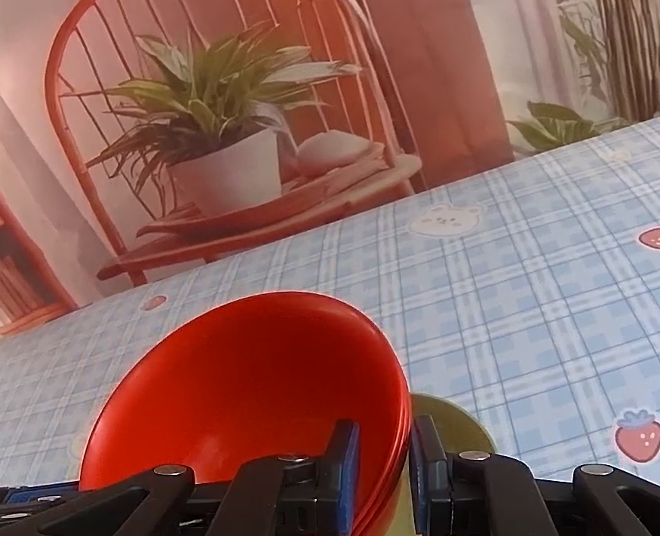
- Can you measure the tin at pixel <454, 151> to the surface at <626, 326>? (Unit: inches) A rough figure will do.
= Not in frame
- Depth-wise, which is further back, the red bowls at pixel <250, 412> or the surface at <572, 261>?
= surface at <572, 261>
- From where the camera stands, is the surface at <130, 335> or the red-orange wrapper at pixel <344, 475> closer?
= Not in frame
- How far away from the viewer does the surface at <624, 228> sit? (Unit: inches) A rough figure will do.
= 14
- For this image, is the surface at <99, 361> less than 40 inches away from the camera?
= Yes
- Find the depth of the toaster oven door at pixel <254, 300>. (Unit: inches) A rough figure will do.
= No toaster oven door in view
